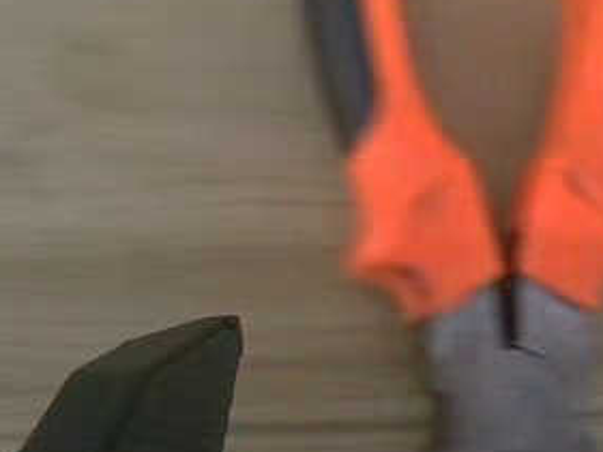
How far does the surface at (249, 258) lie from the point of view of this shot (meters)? 0.126
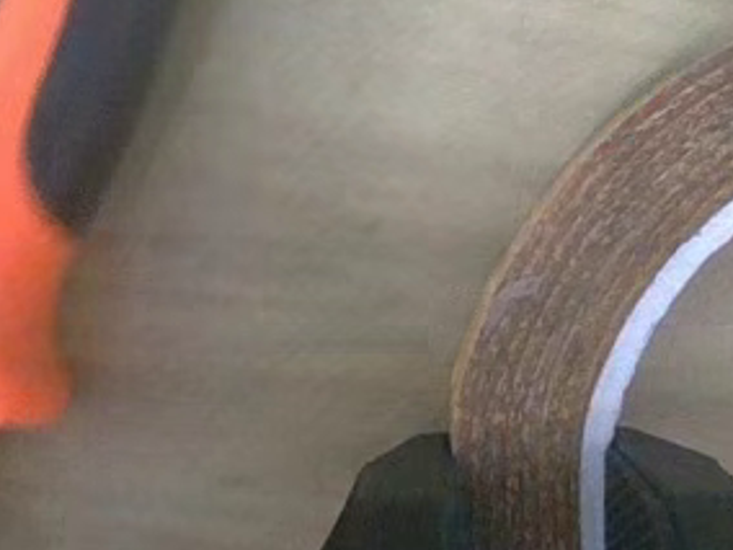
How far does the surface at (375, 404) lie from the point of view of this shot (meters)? 0.102
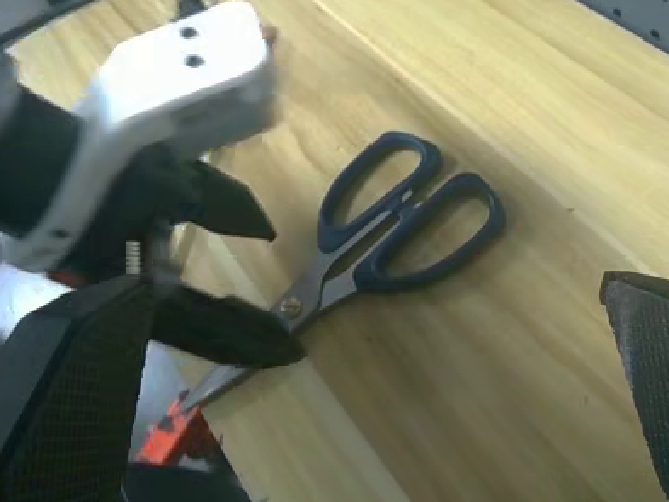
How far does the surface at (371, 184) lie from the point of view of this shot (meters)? 0.345
